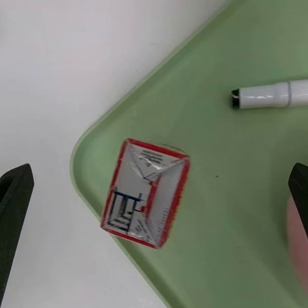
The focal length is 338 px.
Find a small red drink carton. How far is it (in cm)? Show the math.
Position in the image: (145, 192)
Opposite edges: (130, 240), (159, 145)
Span in pixels = sqrt((159 - 130)^2 + (240 - 145)^2) = 99 px
Actual span: about 4.9 cm
Distance from the camera = focal length * actual span / span in pixels = 338 * 4.9 / 99 = 16.7 cm
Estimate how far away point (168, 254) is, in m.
0.251
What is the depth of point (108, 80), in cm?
26.9
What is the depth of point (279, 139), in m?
0.237
